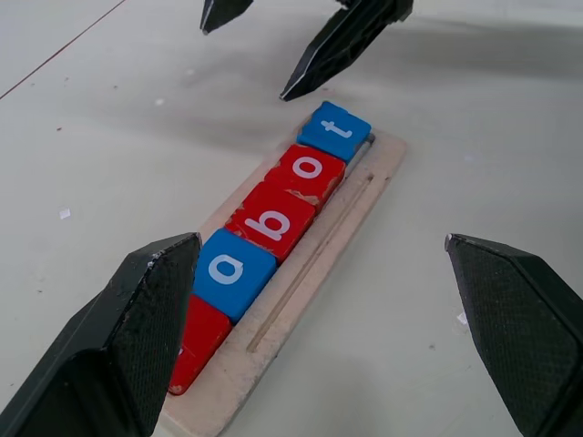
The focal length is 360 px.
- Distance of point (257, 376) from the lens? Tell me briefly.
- From the lens, point (257, 376) is about 12.7 centimetres away.
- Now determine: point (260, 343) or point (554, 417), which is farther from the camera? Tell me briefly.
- Of the pair point (260, 343) and point (554, 417), the one farther out is point (260, 343).
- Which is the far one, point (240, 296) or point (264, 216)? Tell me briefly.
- Looking at point (240, 296) and point (264, 216), the one further back is point (264, 216).
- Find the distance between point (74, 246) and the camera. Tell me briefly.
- The camera is separated from point (74, 246) by 16.4 centimetres.
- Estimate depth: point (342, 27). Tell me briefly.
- In camera coordinates, point (342, 27) has a depth of 18.4 centimetres.
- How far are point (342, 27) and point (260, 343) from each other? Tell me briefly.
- The distance of point (342, 27) from point (260, 343) is about 15.9 centimetres.
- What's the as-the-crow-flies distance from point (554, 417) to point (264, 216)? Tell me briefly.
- Measured point to point, point (554, 417) and point (264, 216) are 12.1 centimetres apart.
